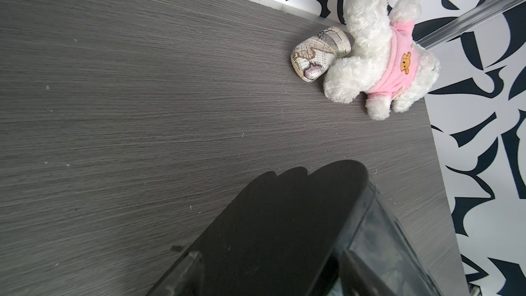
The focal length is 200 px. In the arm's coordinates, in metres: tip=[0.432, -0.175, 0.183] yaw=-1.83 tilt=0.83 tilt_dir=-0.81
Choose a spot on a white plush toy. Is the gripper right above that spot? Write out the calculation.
White plush toy: at (388, 68)
Spot straight below the gripper: (199, 224)
Offset right in the image ≈ 0.324 m
Offset up in the image ≈ 0.257 m
Image right, in the arm's axes = (cos(yaw), sin(yaw)) = (cos(-1.83), sin(-1.83)) = (-0.256, -0.967)
Image up, in the arm's axes = (-sin(yaw), cos(yaw)) = (0.967, -0.256)
Move = offset right × image right + offset up × image up = 0.324 × (-0.256, -0.967) + 0.257 × (0.967, -0.256) = (0.166, -0.379) m
Target = tip + move = (0.432, -0.175) + (0.166, -0.379) = (0.598, -0.554) m
Distance to move = √(0.166² + (-0.379)²) = 0.414 m
Lined up (within 0.02 m)? 0.414 ≥ 0.02, so no
